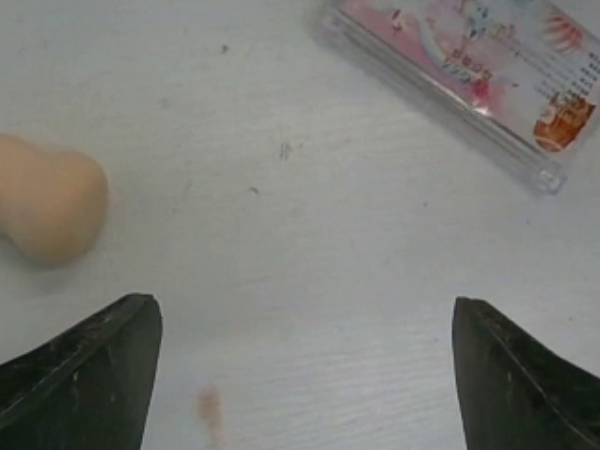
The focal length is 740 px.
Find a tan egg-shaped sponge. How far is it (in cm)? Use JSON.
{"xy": [45, 195], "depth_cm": 24.0}
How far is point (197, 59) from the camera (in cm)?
28.2
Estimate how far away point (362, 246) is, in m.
0.292
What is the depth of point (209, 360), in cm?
28.2
